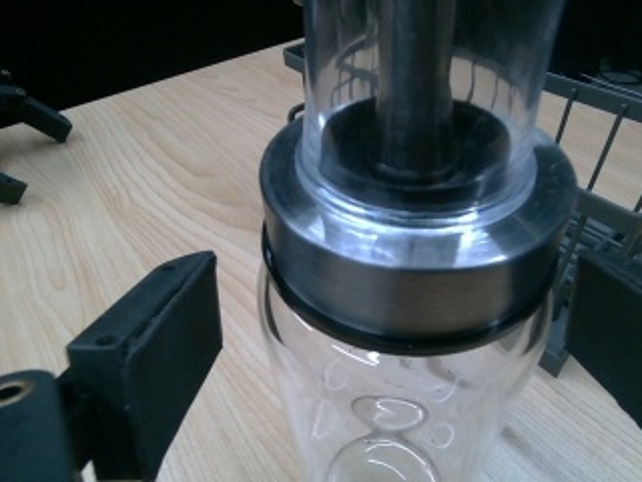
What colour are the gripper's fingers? Black
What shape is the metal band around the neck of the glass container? It is a round ring.
depth from camera for the steel collar @ (418, 272)
Roughly is fine. 6cm
How far apart are the point at (482, 356) and the steel collar @ (418, 272) in real space, point to point? Roughly is fine. 2cm
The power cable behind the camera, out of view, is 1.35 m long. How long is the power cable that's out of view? The power cable is 1.35 m long.
How far away does the point at (482, 356) sit from the point where this was shot? Roughly is fine. 6cm
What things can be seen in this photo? Glass bottle with metal collar, wire rack, gripper fingers, wooden table
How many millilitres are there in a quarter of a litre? 250 millilitres
